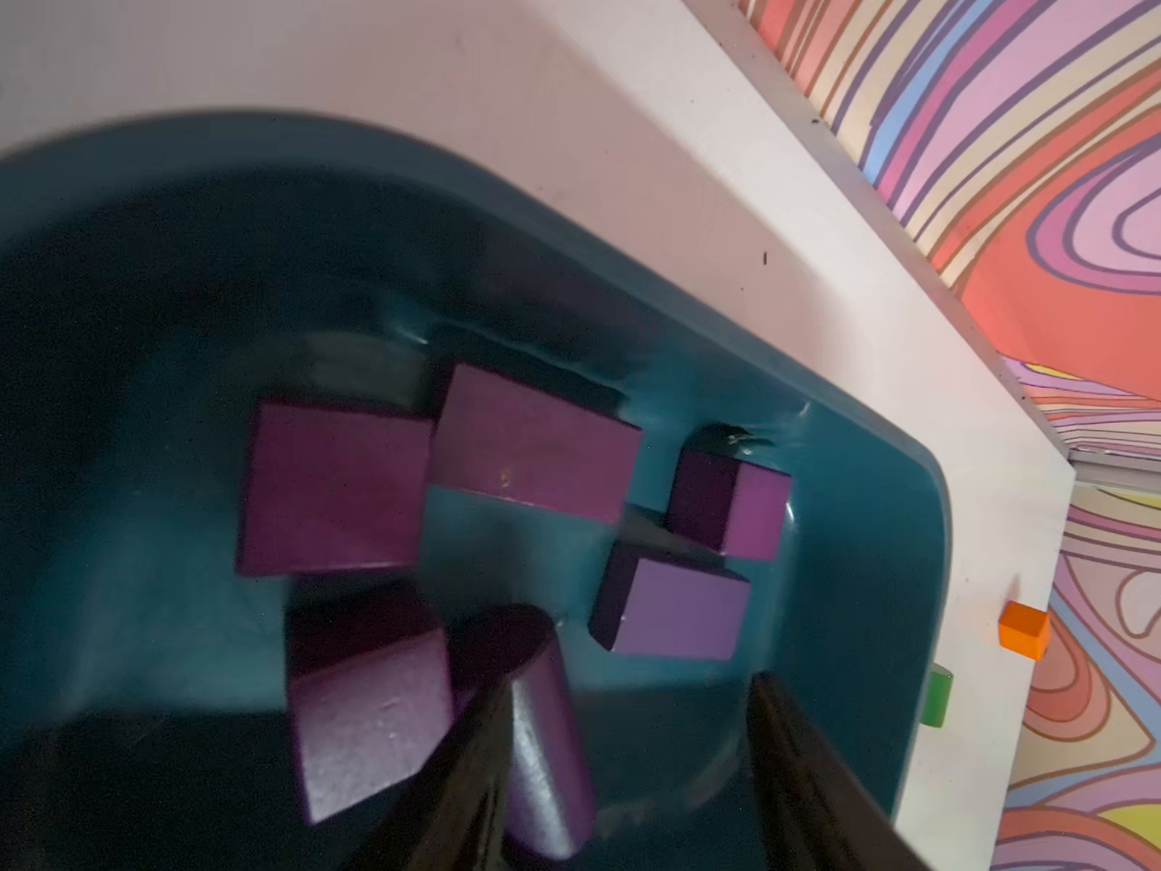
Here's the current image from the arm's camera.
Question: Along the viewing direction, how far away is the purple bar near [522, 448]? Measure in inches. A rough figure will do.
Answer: 5

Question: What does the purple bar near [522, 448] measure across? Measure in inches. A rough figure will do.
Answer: 1

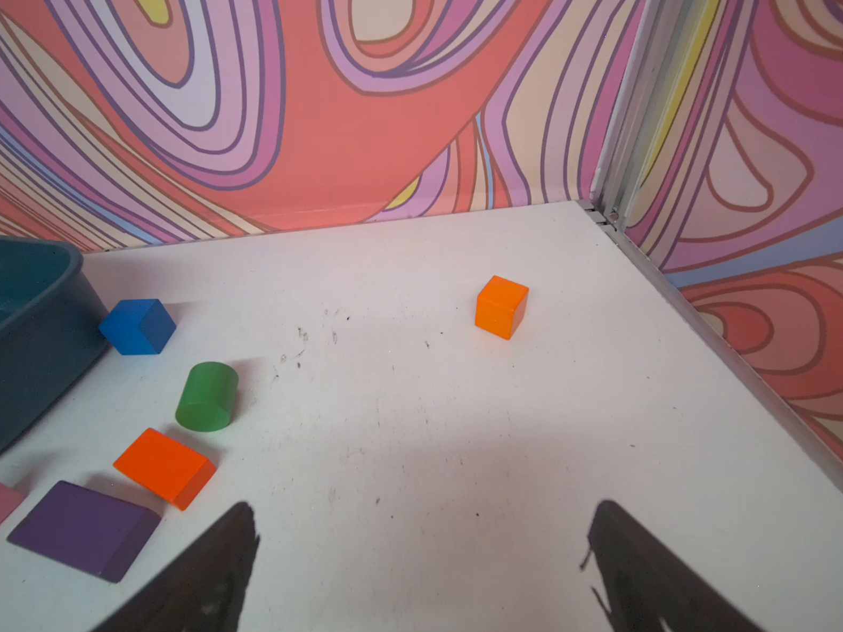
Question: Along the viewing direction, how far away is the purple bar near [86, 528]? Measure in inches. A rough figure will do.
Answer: 7

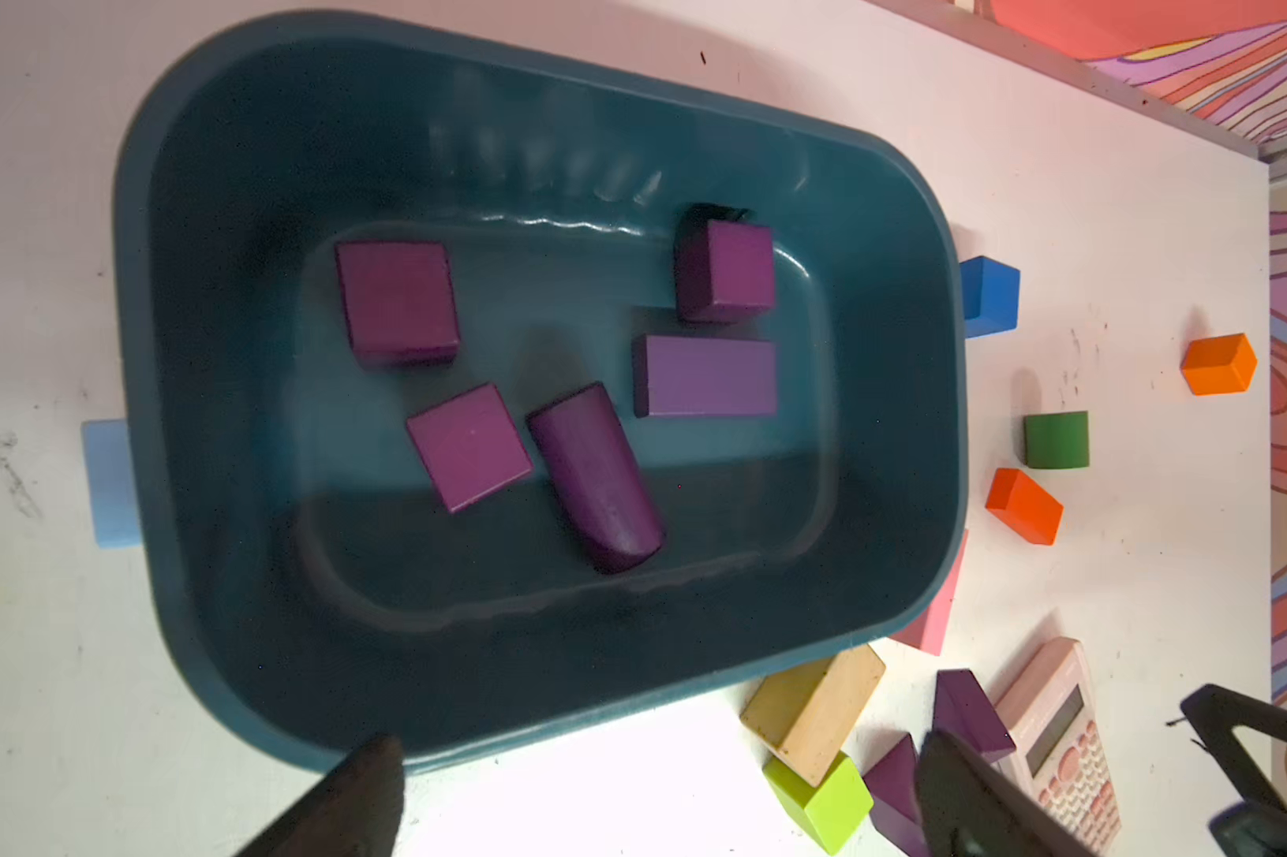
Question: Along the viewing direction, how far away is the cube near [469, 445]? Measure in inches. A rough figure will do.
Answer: 6

